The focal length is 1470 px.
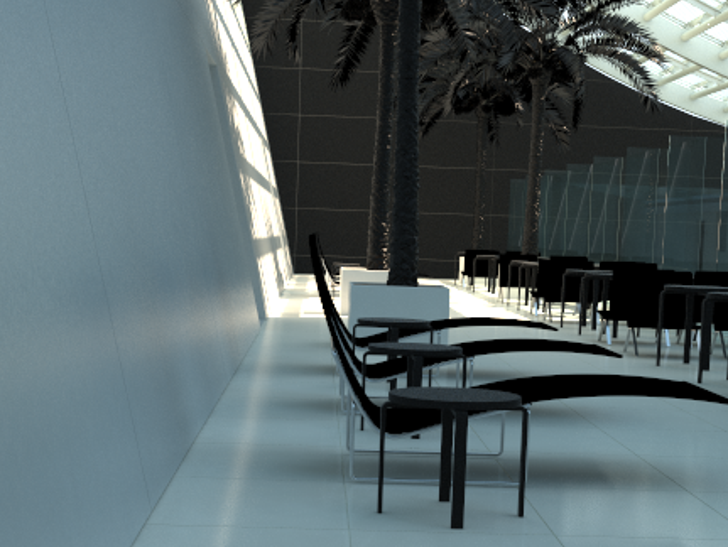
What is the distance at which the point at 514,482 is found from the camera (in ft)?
22.6

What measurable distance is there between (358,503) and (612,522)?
109 centimetres

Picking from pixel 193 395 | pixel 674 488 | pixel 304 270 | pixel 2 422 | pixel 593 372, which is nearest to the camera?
pixel 2 422

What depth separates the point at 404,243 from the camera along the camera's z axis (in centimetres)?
1530

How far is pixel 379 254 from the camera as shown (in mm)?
21106

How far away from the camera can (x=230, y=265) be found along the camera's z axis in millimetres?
14021

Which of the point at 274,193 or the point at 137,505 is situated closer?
the point at 137,505

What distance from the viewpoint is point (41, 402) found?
14.0ft

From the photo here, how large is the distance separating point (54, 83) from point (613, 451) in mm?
3956

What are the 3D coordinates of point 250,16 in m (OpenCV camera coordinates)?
(-2.98, -6.73, 39.76)

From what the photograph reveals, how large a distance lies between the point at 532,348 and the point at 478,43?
17.6m

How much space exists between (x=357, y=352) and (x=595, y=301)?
19.1 ft

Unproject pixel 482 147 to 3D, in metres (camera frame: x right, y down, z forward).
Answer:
(2.93, -3.07, 36.85)

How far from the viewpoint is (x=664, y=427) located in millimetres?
9339

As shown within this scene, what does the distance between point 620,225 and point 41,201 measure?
859 inches

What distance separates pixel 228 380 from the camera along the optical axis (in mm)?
11165

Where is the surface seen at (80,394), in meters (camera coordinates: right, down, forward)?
(-0.95, 0.41, 4.92)

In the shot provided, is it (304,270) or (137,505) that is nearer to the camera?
(137,505)

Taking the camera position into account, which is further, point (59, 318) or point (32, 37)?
point (32, 37)

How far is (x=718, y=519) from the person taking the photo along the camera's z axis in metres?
6.25

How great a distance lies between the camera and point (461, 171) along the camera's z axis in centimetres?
4004

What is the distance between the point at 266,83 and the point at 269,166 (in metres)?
4.77

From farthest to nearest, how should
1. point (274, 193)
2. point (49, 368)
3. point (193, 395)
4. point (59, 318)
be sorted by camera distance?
1. point (274, 193)
2. point (193, 395)
3. point (59, 318)
4. point (49, 368)
